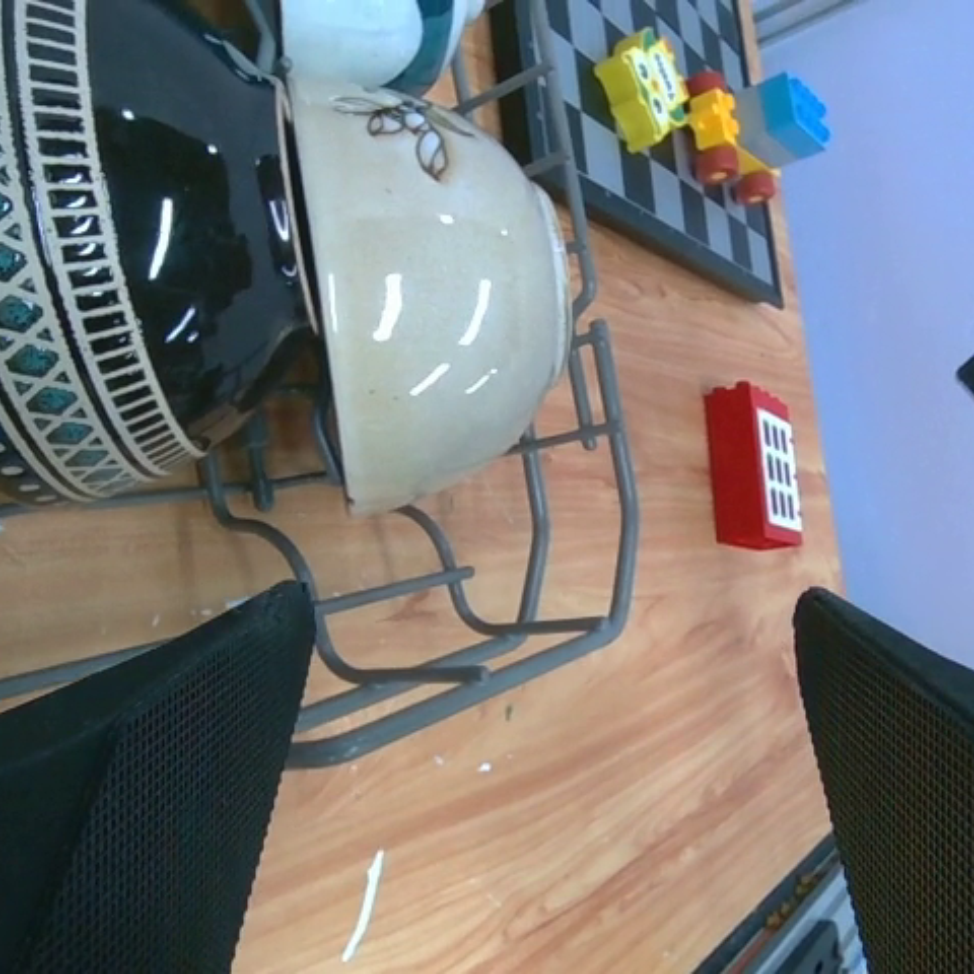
(1) Is the beige bowl at column 439, row 252 on the left or right of the gripper as seen in the photo?
Solution: Left
(2) Ignoring left-right and up-down, how far ahead of the fingers along the gripper's pointing direction is the patterned bowl at column 61, row 126? Use centimetres.
Solution: 4.5 centimeters
(3) How far forward of the tool tip is the beige bowl at column 439, row 252, along the tool axis? Use centimetres.
Solution: 8.6 centimeters
